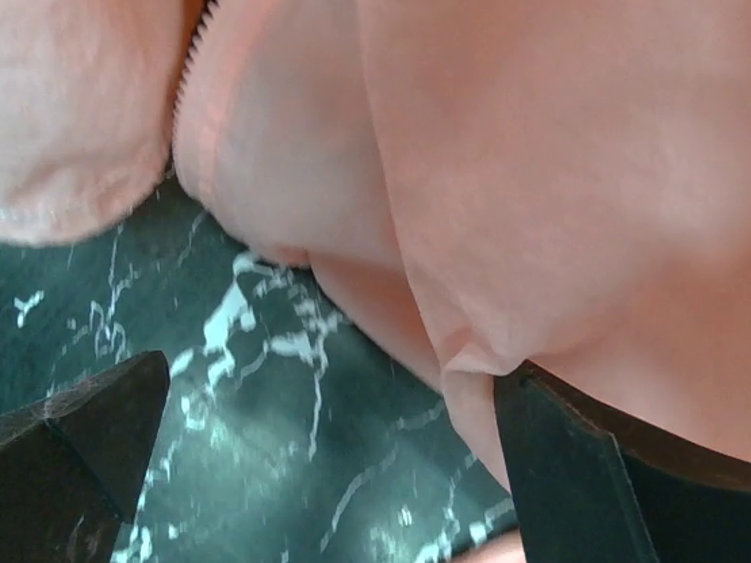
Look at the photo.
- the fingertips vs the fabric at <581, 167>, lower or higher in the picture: lower
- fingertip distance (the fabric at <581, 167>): 8 cm
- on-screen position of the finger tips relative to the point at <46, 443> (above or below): above
